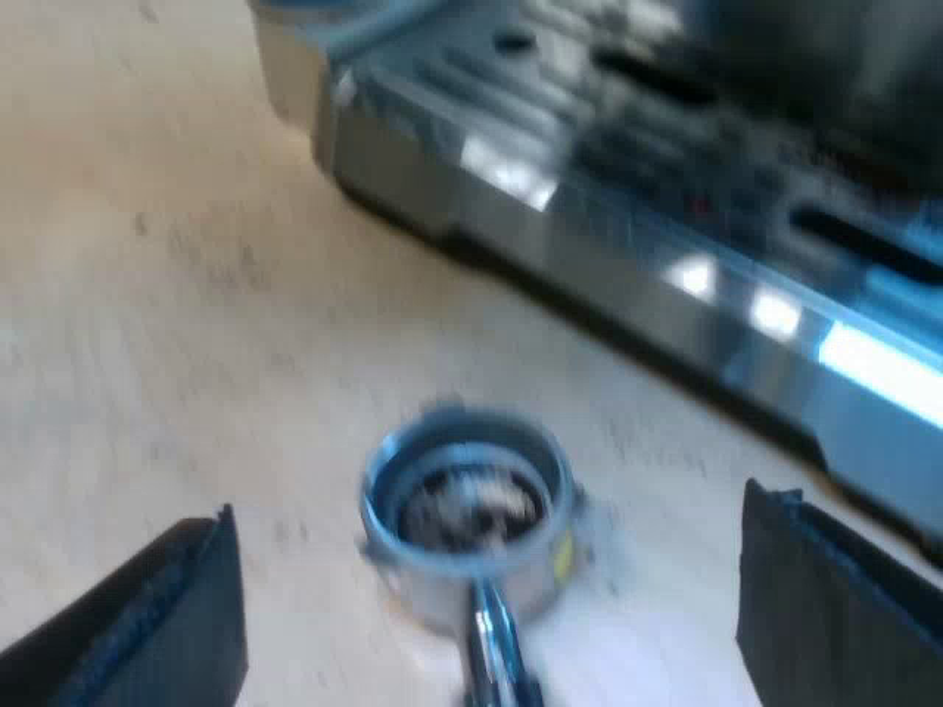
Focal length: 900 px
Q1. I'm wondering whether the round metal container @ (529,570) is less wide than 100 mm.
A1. yes

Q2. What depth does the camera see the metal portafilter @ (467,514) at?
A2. roughly 259 mm

